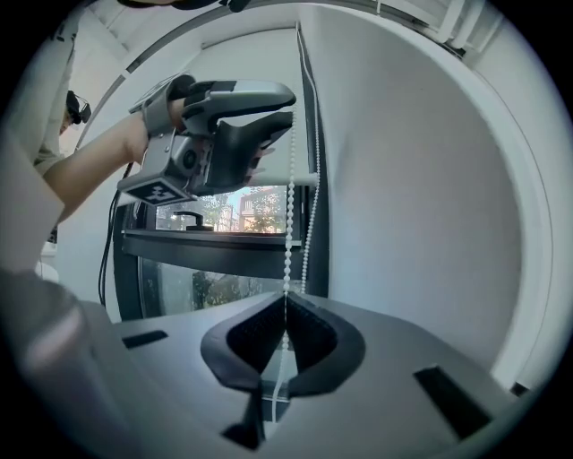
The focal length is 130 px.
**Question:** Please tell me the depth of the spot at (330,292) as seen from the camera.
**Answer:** Around 21.3 cm.

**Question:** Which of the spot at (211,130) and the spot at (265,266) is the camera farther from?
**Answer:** The spot at (265,266).

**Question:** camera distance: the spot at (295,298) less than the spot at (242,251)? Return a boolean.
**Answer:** True

